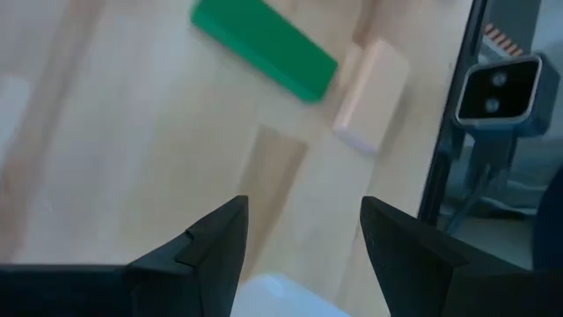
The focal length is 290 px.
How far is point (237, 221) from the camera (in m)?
0.087
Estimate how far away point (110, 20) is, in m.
0.123
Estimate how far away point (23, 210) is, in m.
0.113
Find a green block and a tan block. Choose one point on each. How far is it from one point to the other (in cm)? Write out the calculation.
Green block: at (264, 48), depth ≈ 13.9 cm
Tan block: at (369, 97), depth ≈ 16.7 cm
Gap across the image ≈ 6.3 cm
Depth gap = 16.7 − 13.9 = 2.8 cm
Straight-line distance = √(gap across the image² + depth gap²) = √(6.3² + 2.8²) = 6.9 cm
